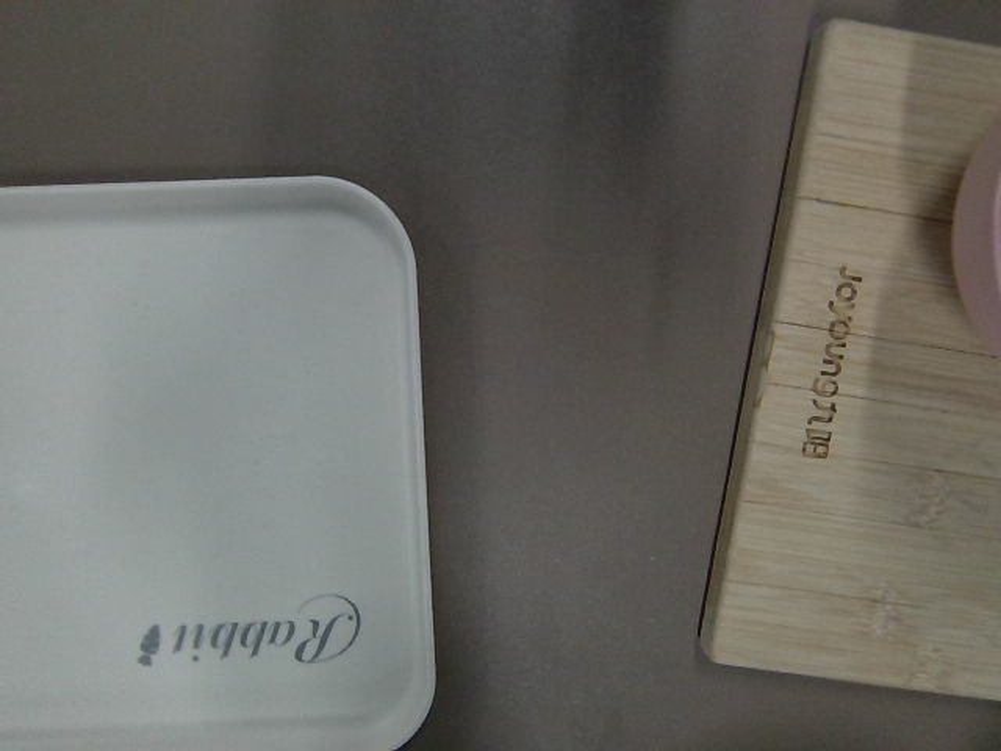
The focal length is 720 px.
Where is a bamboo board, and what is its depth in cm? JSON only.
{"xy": [876, 360], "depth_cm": 26.0}
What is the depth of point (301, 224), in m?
0.266
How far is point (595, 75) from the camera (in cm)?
25.9
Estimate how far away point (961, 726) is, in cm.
28.9
